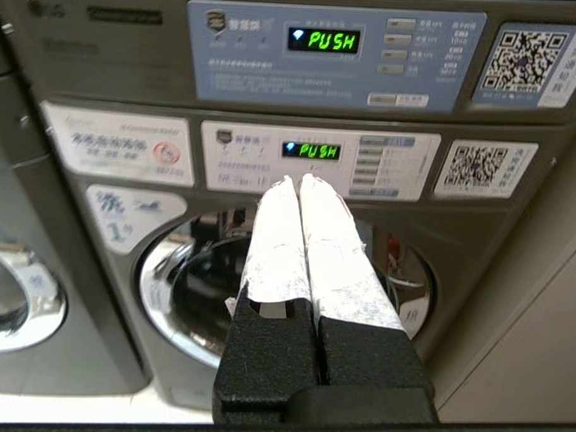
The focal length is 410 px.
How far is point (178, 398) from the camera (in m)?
1.111
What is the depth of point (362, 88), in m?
0.433
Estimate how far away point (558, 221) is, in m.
0.584
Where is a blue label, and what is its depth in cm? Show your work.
Pixel: (342, 58)
Edges: (192, 51), (468, 64)
Size in pixels = √((468 − 192)² + (64 − 51)²) = 276 px
Real size ≈ 27.9 cm
Distance from the camera = focal length × real size / size in pixels = 410 × 27.9 / 276 = 41.4 cm
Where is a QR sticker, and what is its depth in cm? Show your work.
Pixel: (485, 168)
Edges: (443, 168), (525, 171)
Size in pixels = √((525 − 443)² + (171 − 168)²) = 82 px
Real size ≈ 10.5 cm
Distance from the camera = focal length × real size / size in pixels = 410 × 10.5 / 82 = 52.5 cm
